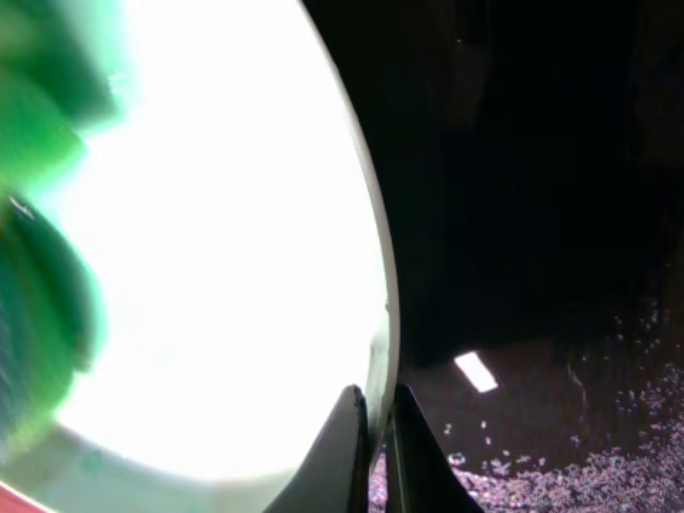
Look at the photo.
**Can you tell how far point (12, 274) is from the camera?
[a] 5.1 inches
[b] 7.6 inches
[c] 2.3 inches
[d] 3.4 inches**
a

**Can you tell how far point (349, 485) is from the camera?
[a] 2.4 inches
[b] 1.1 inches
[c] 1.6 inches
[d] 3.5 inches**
a

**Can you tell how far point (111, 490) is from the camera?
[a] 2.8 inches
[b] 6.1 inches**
b

